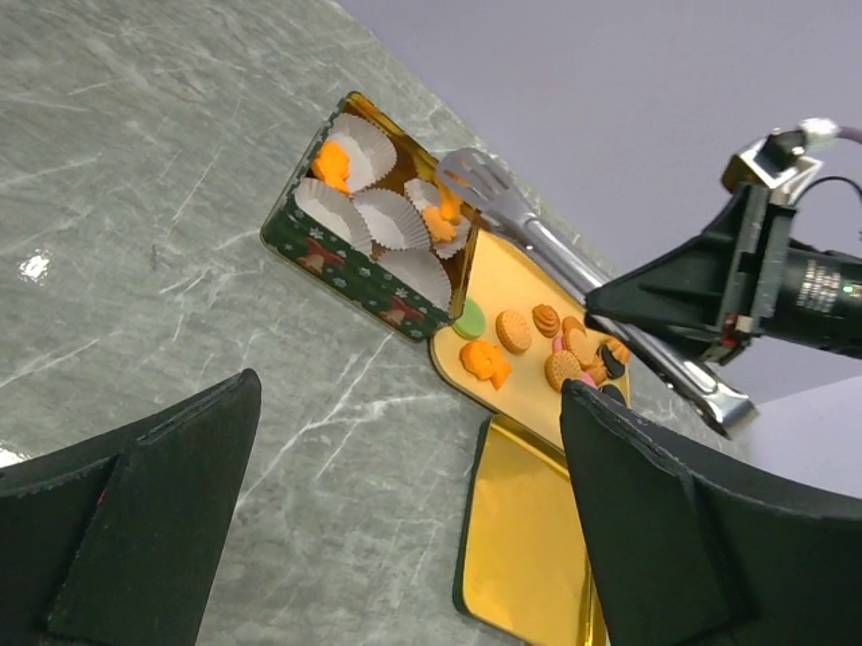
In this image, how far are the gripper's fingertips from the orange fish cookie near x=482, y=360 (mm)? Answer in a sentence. From the fingertips, the distance to the orange fish cookie near x=482, y=360 comes to 359 millimeters.
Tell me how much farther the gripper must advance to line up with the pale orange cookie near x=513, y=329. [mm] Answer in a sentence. In the pointing direction, the distance still to close between the jaws and the pale orange cookie near x=513, y=329 is 275 millimeters.
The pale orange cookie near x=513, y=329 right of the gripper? yes
